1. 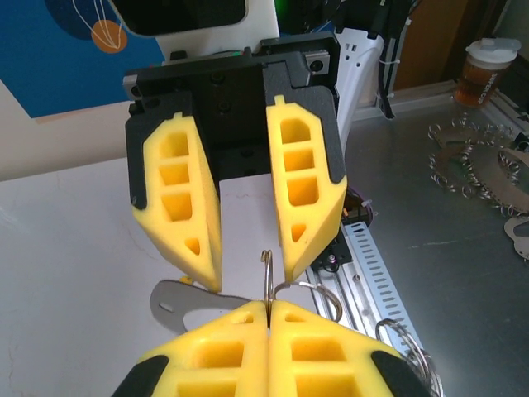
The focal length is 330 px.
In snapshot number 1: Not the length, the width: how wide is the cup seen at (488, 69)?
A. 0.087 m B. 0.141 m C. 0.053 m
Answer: A
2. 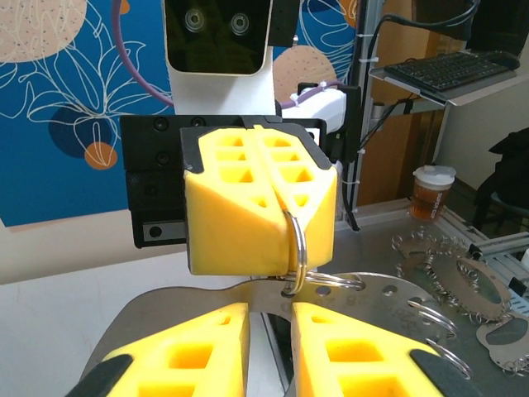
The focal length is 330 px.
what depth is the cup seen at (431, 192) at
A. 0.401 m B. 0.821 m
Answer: B
